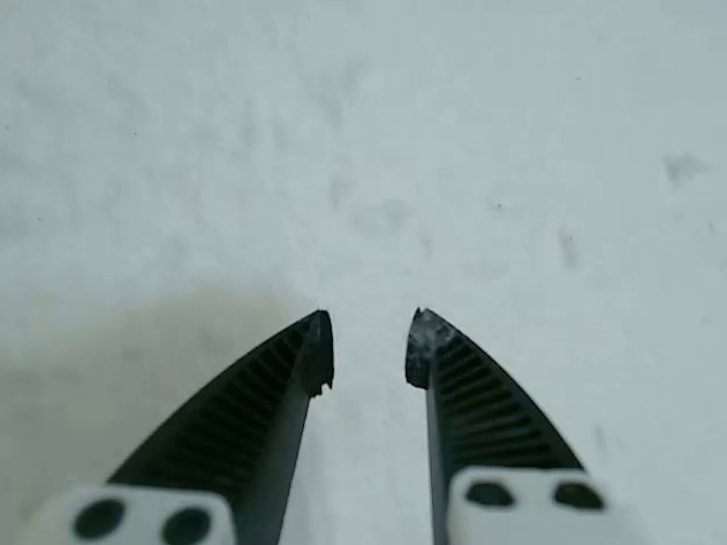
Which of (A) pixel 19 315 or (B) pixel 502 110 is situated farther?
(B) pixel 502 110

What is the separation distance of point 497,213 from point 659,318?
0.09 m

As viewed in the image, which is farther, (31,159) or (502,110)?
(502,110)

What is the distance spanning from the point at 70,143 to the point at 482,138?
14.6cm

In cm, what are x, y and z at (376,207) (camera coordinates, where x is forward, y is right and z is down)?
(18.8, 0.5, -2.3)

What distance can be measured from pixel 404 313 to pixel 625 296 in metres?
0.10

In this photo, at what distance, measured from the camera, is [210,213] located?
0.17m

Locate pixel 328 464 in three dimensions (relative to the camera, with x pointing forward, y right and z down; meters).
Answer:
(0.166, -0.011, 0.061)

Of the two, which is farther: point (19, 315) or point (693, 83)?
point (693, 83)

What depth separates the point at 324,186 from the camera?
0.598ft

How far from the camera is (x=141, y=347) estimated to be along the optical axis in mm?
150

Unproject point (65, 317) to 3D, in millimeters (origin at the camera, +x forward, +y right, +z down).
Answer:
(145, -82, 12)

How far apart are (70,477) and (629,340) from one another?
8.06 inches

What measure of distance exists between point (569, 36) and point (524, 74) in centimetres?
3.7

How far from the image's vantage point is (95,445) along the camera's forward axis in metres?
0.14

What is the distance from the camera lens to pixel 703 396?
0.22 m

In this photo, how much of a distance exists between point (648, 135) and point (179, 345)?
222 millimetres

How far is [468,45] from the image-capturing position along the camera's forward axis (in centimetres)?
21.8

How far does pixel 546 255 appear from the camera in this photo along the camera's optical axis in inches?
8.21

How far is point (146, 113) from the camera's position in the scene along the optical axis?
0.548 ft

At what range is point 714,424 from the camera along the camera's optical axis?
0.22m
